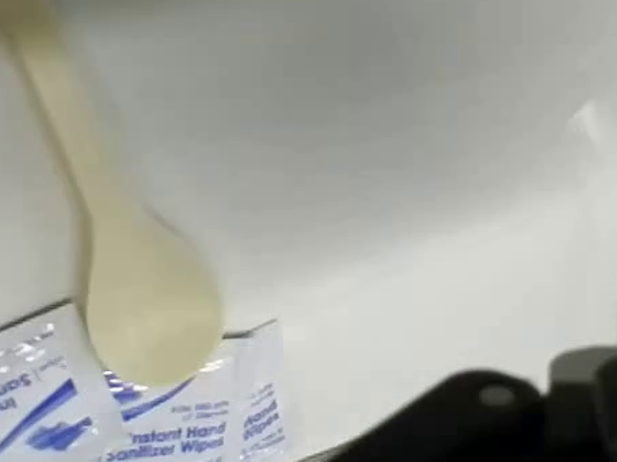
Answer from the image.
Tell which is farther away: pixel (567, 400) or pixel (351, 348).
It's pixel (351, 348).
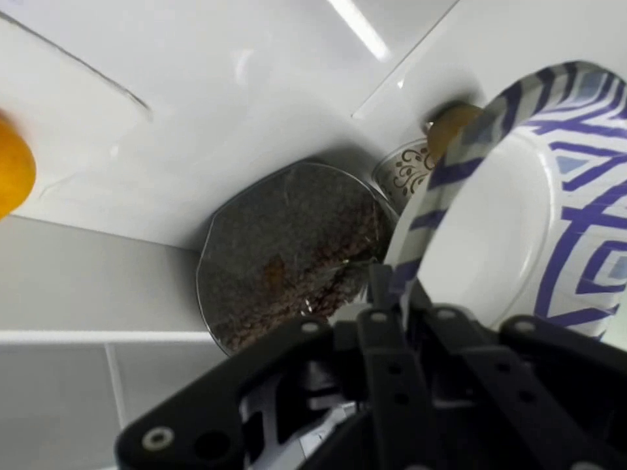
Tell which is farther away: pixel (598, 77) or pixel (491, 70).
It's pixel (491, 70).
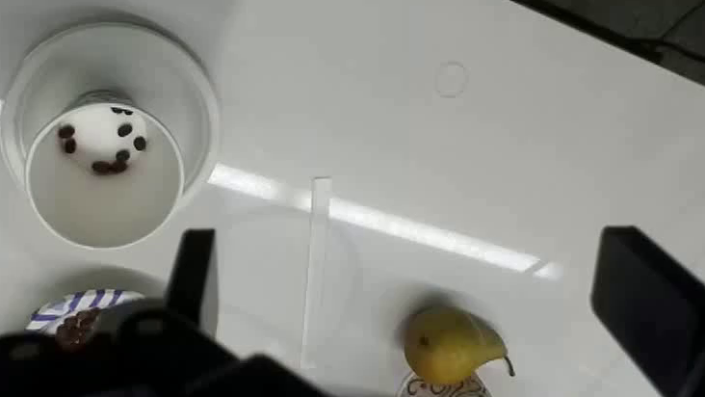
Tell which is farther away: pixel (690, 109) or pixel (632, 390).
It's pixel (632, 390).
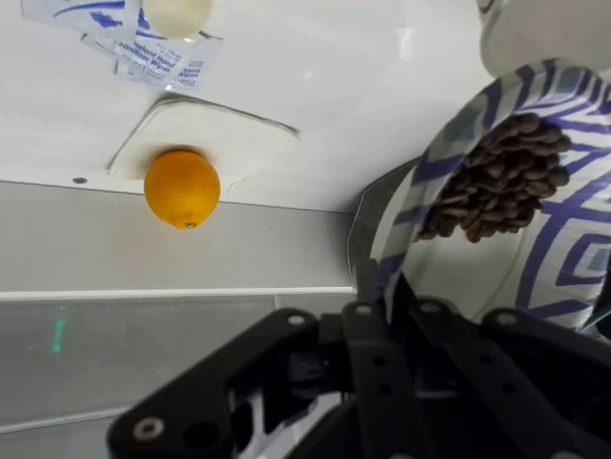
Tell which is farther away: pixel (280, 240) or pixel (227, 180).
It's pixel (280, 240).
